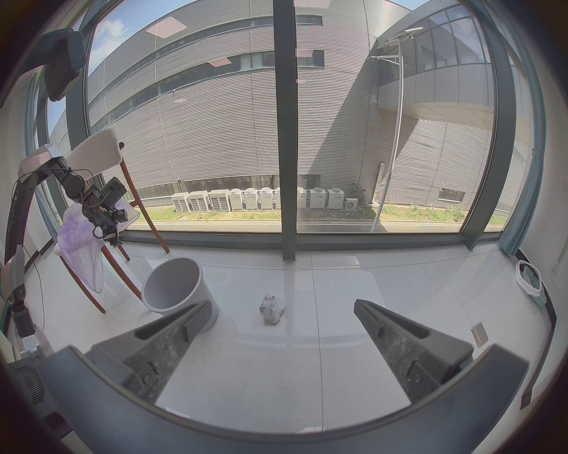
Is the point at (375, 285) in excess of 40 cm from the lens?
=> yes
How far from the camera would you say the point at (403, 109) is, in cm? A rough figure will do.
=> It's about 49 cm away.
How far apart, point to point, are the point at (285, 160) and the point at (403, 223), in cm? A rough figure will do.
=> approx 85 cm
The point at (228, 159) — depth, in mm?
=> Estimated at 690 mm.
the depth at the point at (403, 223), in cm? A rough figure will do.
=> About 82 cm from the camera.
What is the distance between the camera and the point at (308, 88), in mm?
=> That's 501 mm.
